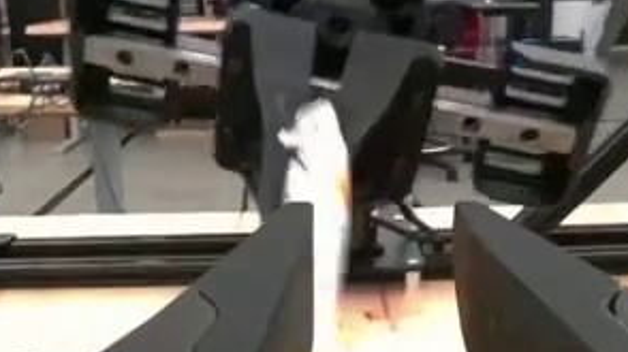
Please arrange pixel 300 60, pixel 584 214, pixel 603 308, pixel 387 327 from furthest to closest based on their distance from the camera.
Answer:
1. pixel 584 214
2. pixel 387 327
3. pixel 300 60
4. pixel 603 308

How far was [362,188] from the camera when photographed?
0.22 meters

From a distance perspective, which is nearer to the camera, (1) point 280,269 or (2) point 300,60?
(1) point 280,269

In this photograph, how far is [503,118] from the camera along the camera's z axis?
232 millimetres

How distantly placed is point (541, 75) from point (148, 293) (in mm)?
448

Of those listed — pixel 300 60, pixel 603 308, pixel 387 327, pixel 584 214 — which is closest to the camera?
pixel 603 308

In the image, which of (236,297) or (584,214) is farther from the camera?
(584,214)

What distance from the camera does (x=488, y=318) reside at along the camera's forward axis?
89mm

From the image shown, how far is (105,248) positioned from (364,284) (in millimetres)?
245

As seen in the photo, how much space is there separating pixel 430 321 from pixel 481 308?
0.46 metres

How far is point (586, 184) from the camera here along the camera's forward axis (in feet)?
1.92

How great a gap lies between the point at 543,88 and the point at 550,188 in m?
0.04

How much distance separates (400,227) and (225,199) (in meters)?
2.52

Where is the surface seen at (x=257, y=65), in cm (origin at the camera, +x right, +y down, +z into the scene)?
(-1.7, -3.4, 20.7)

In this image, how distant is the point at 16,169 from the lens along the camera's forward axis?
3.53 metres

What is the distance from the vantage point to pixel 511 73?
230mm

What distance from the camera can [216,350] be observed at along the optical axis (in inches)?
2.52

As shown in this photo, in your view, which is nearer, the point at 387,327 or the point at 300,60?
the point at 300,60

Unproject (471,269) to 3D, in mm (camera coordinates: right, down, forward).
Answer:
(21, 13, 95)

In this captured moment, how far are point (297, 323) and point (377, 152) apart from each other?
13.3cm

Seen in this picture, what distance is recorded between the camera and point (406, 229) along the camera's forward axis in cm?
61.3

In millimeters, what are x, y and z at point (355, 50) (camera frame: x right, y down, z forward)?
(13, -39, 212)

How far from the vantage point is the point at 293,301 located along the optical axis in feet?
0.27
